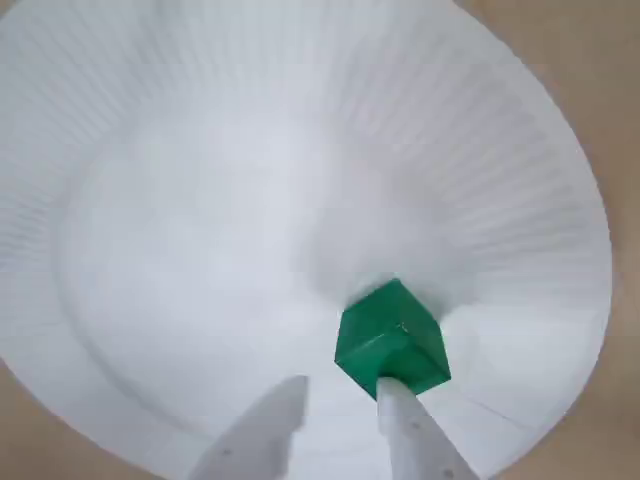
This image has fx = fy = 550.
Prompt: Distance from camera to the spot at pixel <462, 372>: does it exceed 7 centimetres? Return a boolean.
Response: true

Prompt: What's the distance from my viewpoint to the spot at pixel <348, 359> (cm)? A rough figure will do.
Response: The camera is 12 centimetres from the spot at pixel <348, 359>.

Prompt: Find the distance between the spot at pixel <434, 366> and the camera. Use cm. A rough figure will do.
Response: I'd estimate 12 centimetres.

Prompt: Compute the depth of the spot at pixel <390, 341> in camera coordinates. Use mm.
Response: Depth: 120 millimetres.

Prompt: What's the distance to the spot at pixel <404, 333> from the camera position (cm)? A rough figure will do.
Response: The depth is 12 centimetres.

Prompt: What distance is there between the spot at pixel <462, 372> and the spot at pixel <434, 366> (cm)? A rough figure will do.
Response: Best guess: 3 centimetres.

